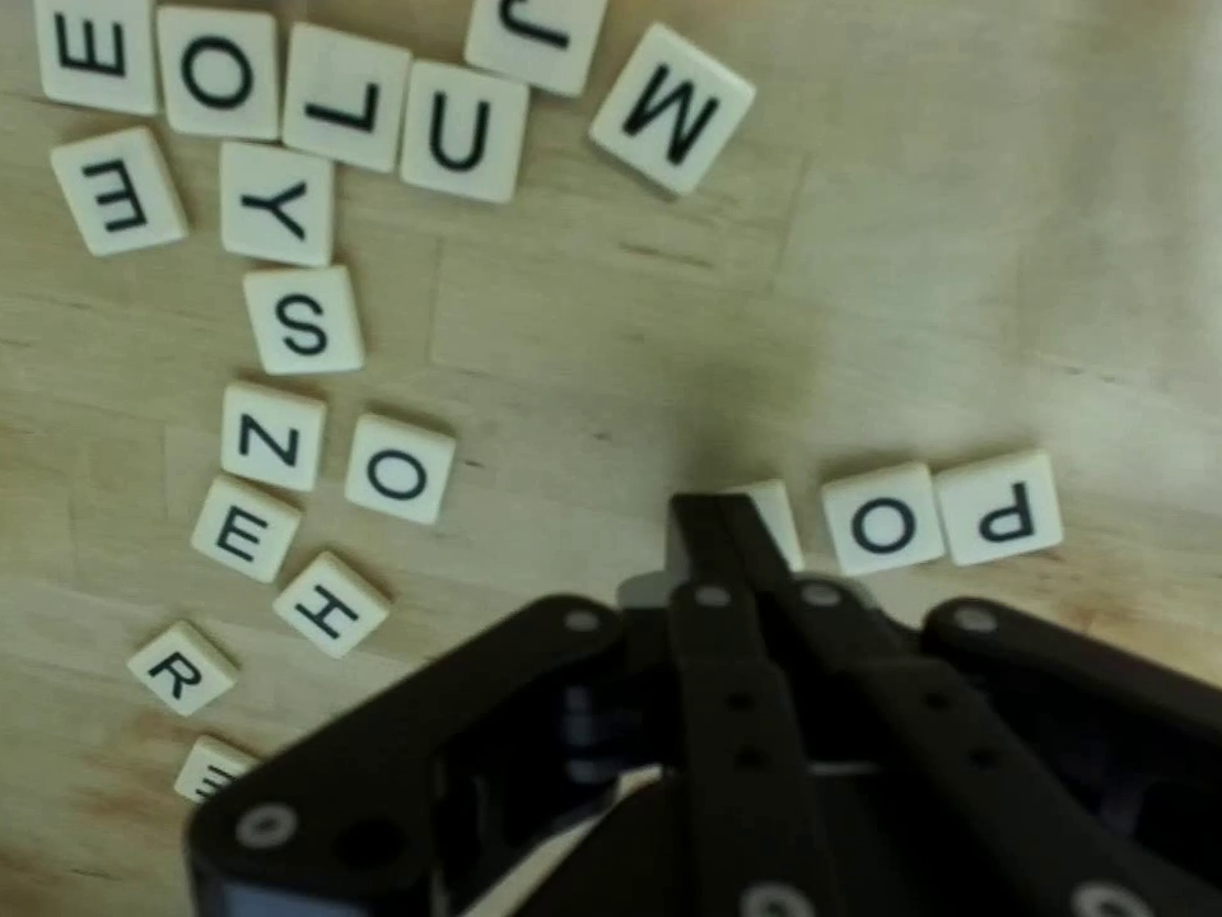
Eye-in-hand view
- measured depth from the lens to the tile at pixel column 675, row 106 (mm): 140
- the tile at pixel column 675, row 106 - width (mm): 19
